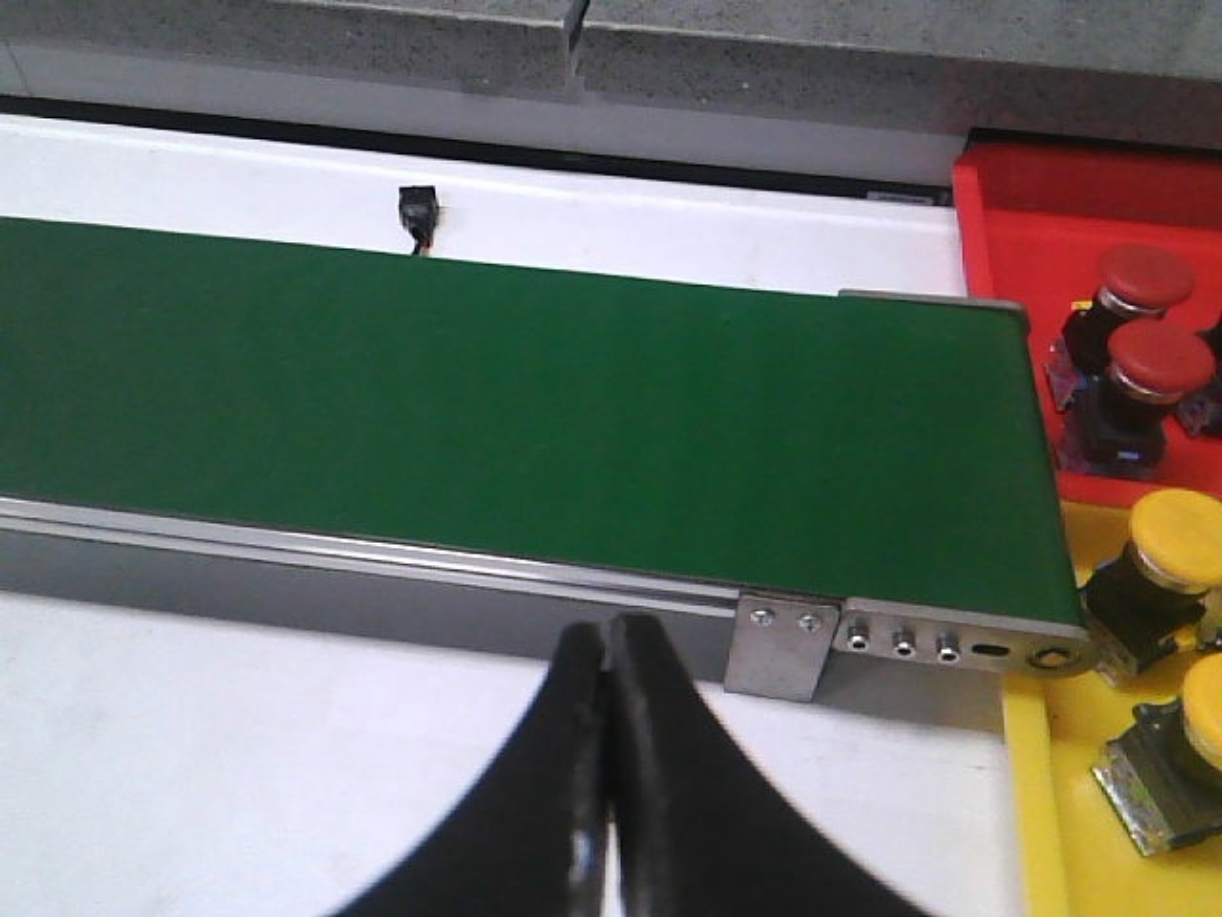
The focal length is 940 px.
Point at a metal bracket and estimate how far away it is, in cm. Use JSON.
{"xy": [783, 635], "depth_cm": 32.1}
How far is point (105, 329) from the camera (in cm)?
39.1
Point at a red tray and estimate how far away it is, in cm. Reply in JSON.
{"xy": [1041, 209], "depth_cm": 53.9}
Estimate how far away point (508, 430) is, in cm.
35.4
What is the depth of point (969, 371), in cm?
37.3
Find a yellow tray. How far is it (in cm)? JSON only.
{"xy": [1083, 870], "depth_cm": 31.6}
